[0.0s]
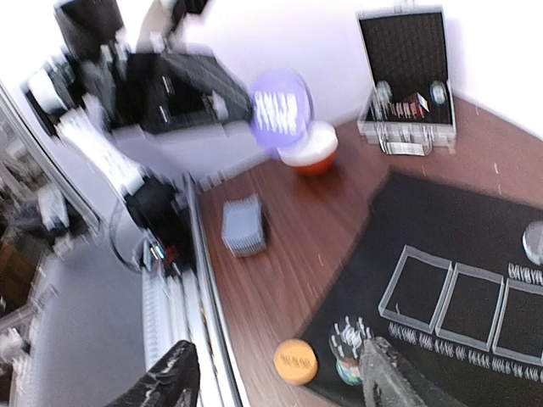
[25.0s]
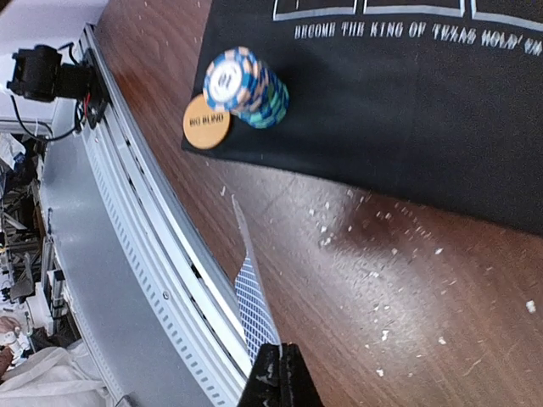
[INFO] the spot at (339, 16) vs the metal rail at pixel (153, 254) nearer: the spot at (339, 16)
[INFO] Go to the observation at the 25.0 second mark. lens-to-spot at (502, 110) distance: 12.6 cm
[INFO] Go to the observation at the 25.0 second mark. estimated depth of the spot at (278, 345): 8.8 cm
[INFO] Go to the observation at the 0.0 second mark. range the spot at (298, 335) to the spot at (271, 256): 14.3 cm
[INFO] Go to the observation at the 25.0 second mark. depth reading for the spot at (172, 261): 29.6 cm
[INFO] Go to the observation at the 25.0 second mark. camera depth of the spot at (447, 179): 14.8 cm
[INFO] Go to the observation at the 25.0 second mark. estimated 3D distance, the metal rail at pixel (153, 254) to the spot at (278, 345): 26.5 cm
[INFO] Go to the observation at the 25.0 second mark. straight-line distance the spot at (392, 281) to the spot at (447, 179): 7.4 cm
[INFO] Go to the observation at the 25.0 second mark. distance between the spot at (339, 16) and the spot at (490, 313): 22.7 cm
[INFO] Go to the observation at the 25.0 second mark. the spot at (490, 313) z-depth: 13.6 cm
